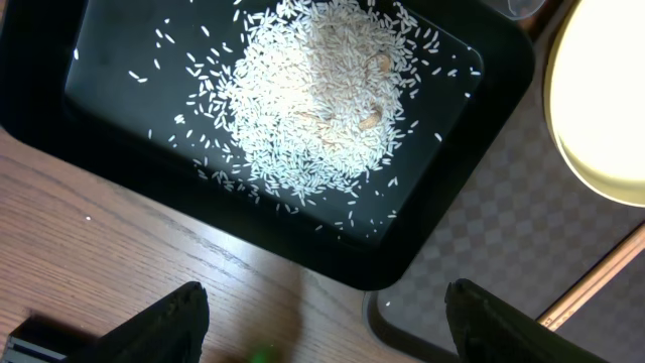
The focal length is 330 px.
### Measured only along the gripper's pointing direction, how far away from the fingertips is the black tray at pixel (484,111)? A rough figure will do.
The along-axis distance from the fingertips to the black tray at pixel (484,111) works out to 15 cm.

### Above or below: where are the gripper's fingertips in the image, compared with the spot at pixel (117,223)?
The gripper's fingertips appear below the spot at pixel (117,223) in the image.

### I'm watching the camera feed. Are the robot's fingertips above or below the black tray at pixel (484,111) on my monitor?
In the image, the robot's fingertips are below the black tray at pixel (484,111).

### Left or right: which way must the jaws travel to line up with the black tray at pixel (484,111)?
Compared with the jaws, the black tray at pixel (484,111) is off to the right.

